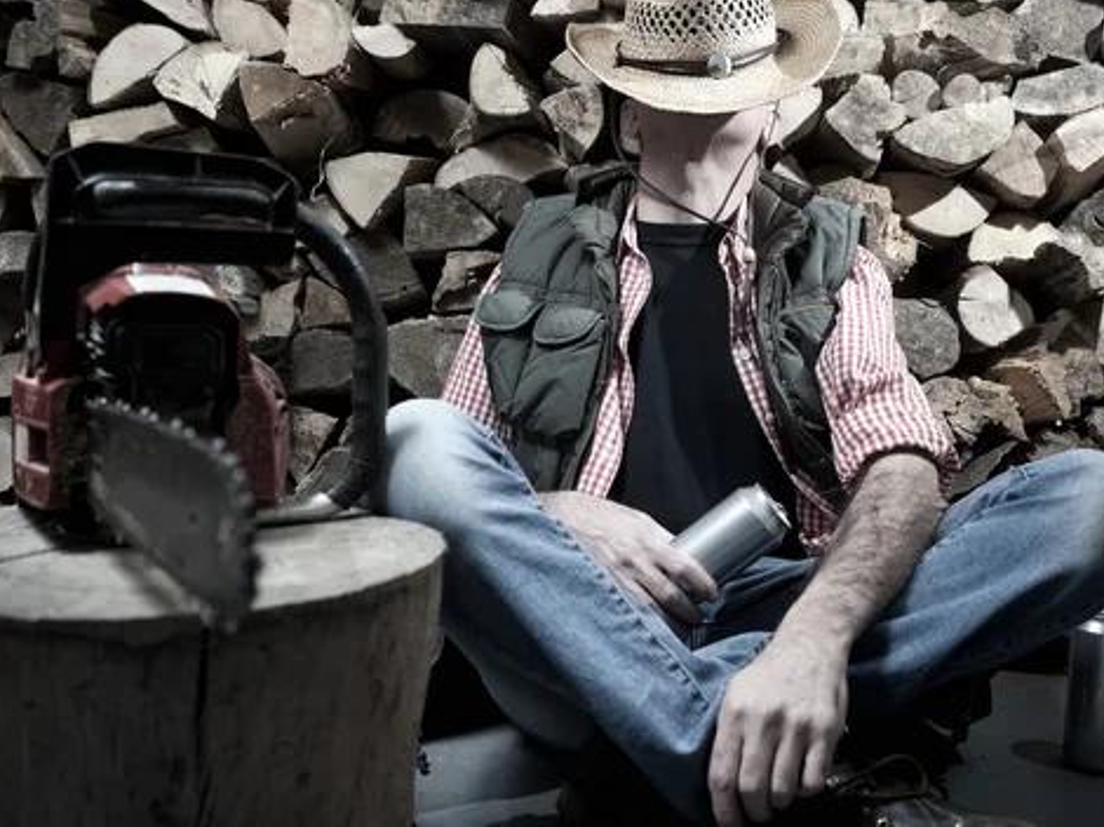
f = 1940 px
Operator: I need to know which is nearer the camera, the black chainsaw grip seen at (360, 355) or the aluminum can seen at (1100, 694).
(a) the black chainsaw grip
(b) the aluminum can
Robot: a
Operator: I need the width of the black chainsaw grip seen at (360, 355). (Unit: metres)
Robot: 0.03 m.
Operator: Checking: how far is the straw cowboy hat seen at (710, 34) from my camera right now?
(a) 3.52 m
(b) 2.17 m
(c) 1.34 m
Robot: b
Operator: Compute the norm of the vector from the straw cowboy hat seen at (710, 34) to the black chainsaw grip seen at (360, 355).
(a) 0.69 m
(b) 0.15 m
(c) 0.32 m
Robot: a
